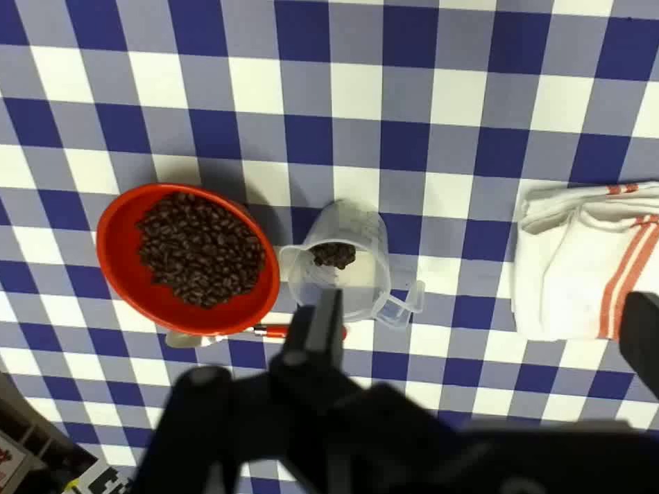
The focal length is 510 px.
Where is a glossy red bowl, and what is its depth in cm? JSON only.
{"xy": [121, 239], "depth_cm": 46.7}
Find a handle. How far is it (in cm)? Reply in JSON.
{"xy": [416, 298], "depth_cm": 51.2}
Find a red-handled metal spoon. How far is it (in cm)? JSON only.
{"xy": [271, 331], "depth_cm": 55.2}
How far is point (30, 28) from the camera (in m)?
0.399
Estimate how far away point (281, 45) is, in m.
0.392
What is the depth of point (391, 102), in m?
0.410
